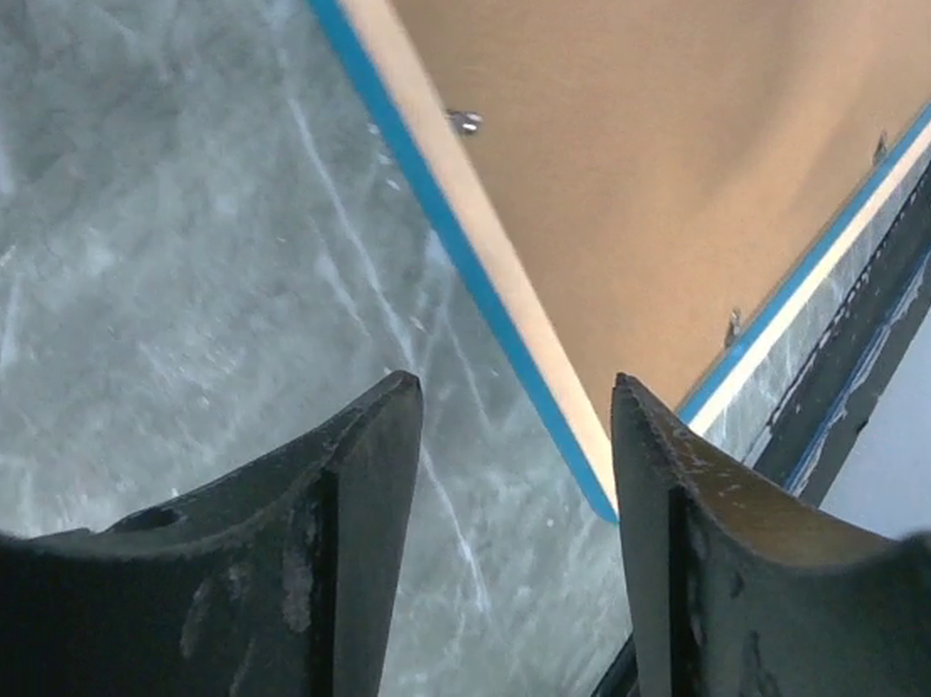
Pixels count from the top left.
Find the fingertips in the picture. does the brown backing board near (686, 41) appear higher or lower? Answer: higher
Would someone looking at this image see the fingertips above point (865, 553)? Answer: yes
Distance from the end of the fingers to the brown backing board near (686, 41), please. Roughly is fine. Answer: 228 mm
